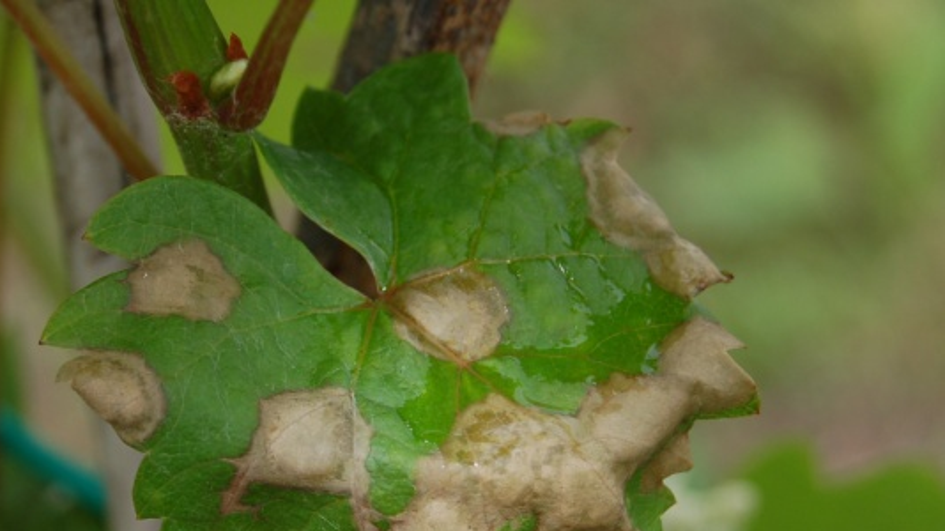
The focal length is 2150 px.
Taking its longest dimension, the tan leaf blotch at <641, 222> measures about 2 centimeters.
